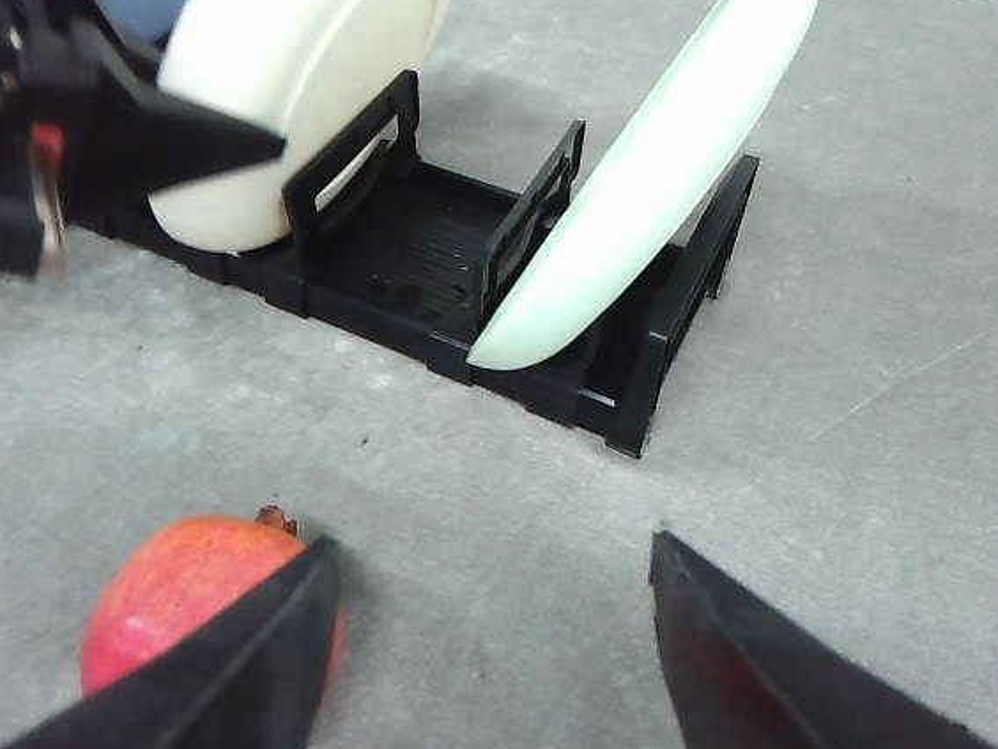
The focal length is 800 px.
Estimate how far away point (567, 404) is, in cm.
34.4
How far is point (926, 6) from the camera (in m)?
0.578
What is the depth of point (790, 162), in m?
0.469
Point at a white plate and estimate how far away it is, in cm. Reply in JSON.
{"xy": [289, 36], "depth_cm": 28.0}
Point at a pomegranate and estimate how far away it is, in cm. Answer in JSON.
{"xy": [206, 558], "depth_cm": 24.1}
